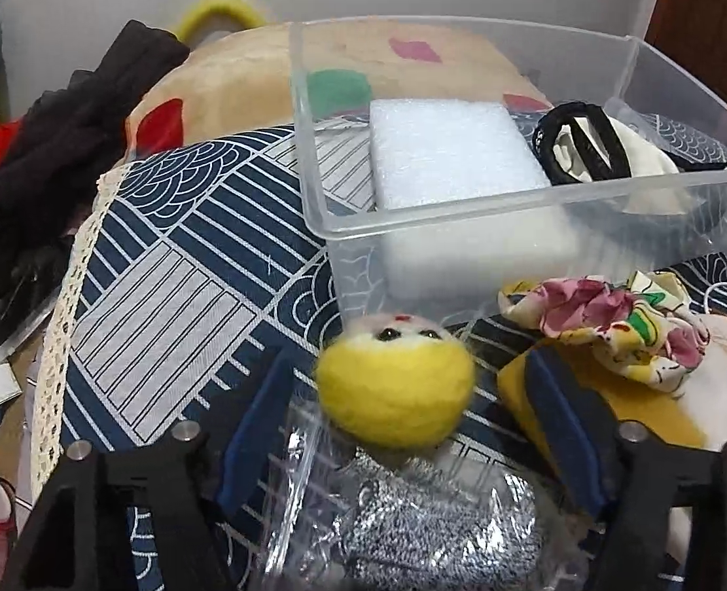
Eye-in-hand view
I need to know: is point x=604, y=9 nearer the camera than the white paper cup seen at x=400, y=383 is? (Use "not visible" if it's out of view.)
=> not visible
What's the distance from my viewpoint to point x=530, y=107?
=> about 9.4 inches
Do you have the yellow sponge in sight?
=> yes
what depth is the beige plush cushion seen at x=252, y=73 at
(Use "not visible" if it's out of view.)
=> about 17.5 inches
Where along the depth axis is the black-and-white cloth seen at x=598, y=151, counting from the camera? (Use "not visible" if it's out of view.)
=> about 7.4 inches
